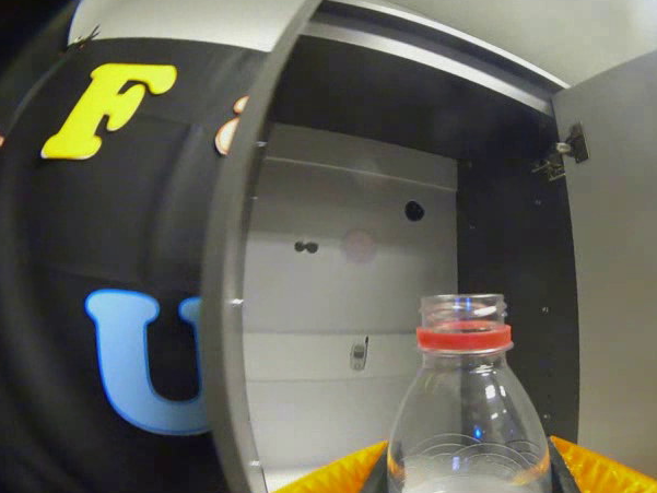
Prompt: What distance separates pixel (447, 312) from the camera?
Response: 9.8 cm

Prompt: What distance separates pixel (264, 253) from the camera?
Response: 51.3 cm

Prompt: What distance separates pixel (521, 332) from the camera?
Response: 39.3 cm

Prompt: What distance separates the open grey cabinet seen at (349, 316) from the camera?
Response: 50.9 cm

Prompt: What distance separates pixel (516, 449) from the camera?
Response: 7.8 cm

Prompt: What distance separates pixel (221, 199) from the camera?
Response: 22.2 cm

